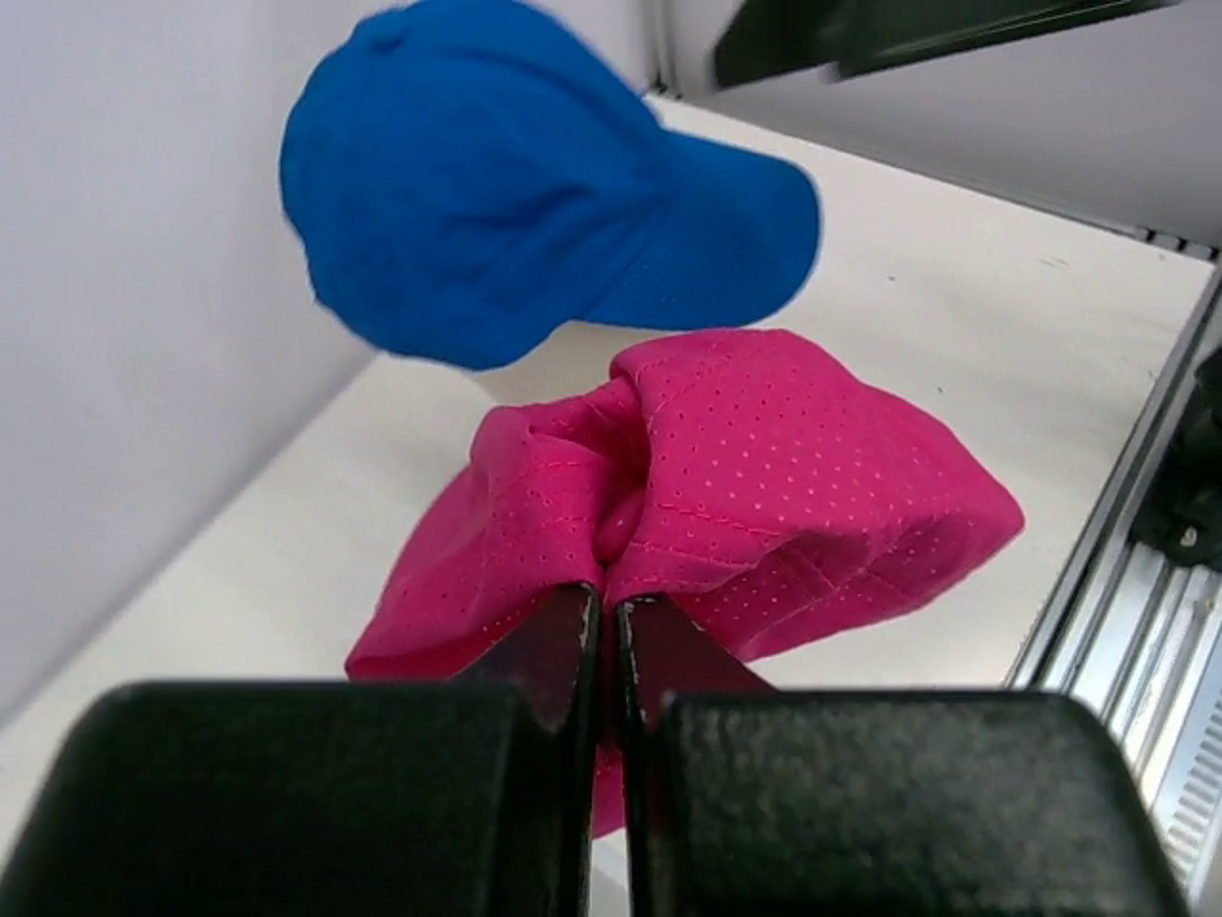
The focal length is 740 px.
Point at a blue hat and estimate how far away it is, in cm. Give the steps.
Location: (485, 191)
Opposite edges: (445, 362), (618, 78)
Size in pixels = sqrt((618 - 445)^2 + (362 - 78)^2) = 333 px
True size: about 15.6 cm
Distance = focal length * true size / size in pixels = 740 * 15.6 / 333 = 34.7 cm
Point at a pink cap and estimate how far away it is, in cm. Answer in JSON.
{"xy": [736, 478], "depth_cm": 10.9}
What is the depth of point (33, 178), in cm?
51.7
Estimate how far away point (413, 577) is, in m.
0.144
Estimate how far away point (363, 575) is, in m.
0.700
